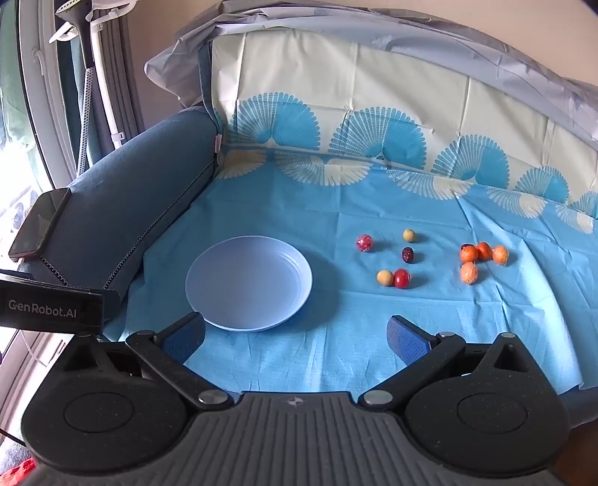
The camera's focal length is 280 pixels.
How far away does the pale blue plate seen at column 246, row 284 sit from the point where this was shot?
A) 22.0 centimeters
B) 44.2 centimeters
B
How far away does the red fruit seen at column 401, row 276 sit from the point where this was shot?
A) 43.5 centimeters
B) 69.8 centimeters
A
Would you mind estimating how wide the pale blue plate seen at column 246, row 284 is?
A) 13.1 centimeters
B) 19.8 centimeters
B
